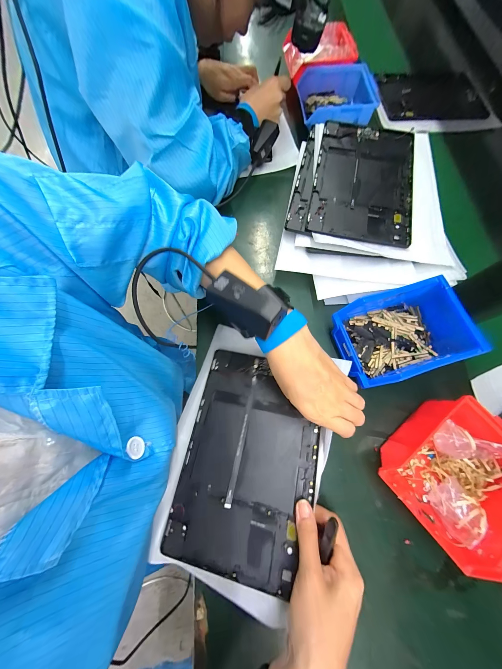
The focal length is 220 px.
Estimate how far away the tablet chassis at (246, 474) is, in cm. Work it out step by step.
Edge pixels: (263, 358), (204, 571)
Physical span ≈ 27.1 cm
Apparent span = √((263 - 204)² + (571 - 358)²) = 221 px
Distance from the camera = focal length × physical span / apparent span = 220 × 27.1 / 221 = 27.0 cm
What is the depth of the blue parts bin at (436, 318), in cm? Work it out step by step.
Edge pixels: (339, 353), (466, 311)
Physical span ≈ 18.0 cm
Apparent span = √((466 - 339)² + (353 - 311)²) = 134 px
Distance from the camera = focal length × physical span / apparent span = 220 × 18.0 / 134 = 29.6 cm
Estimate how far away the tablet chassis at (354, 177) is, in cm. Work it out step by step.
Edge pixels: (373, 129), (357, 241)
Physical span ≈ 18.6 cm
Apparent span = √((373 - 357)² + (241 - 129)²) = 113 px
Distance from the camera = focal length × physical span / apparent span = 220 × 18.6 / 113 = 36.2 cm
